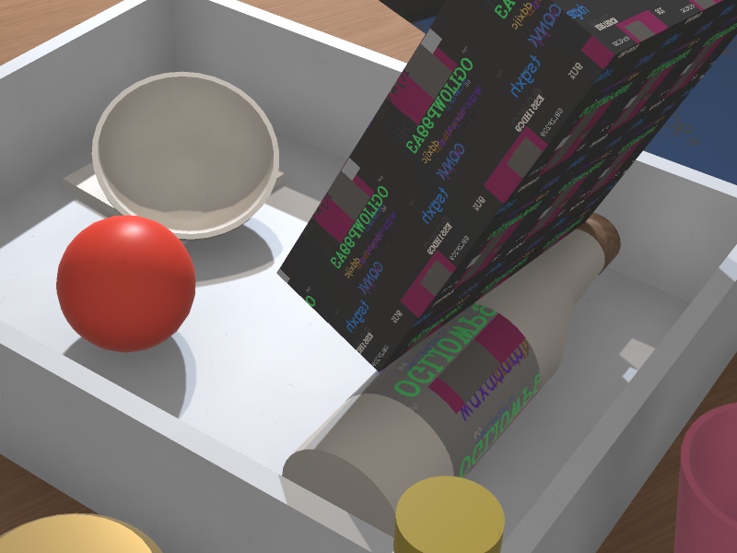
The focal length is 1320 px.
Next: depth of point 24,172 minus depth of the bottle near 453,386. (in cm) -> Roughly 19.7 cm.
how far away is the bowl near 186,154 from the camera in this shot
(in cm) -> Roughly 74.1 cm from the viewpoint.
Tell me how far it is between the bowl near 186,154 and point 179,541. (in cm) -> Looks like 26.6 cm.
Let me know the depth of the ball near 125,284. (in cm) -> The camera is 60.8 cm from the ball near 125,284.
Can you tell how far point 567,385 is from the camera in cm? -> Point 567,385 sits about 64.5 cm away.
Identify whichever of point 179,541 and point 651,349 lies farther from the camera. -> I'd go with point 651,349.
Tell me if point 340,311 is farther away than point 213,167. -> no
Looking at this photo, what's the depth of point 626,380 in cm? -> It's about 65.0 cm away.
